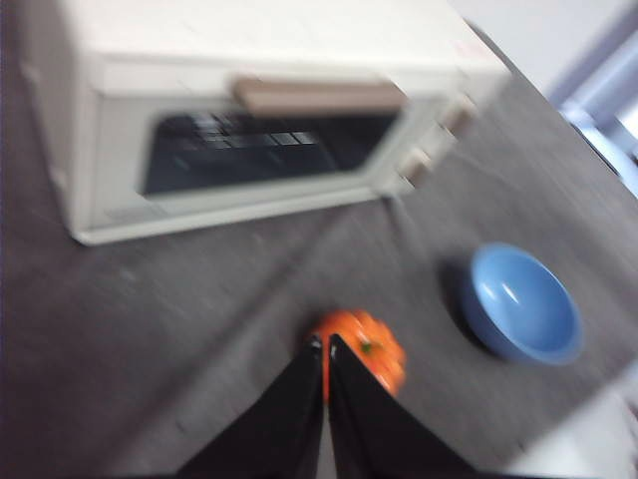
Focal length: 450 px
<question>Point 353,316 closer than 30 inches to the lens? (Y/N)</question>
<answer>Y</answer>
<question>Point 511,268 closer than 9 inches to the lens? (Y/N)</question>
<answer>N</answer>
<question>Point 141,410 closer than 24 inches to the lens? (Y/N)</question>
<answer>Y</answer>
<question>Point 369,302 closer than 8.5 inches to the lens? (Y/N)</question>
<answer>N</answer>
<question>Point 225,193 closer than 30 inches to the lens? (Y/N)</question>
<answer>Y</answer>
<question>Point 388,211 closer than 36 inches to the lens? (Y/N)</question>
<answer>Y</answer>
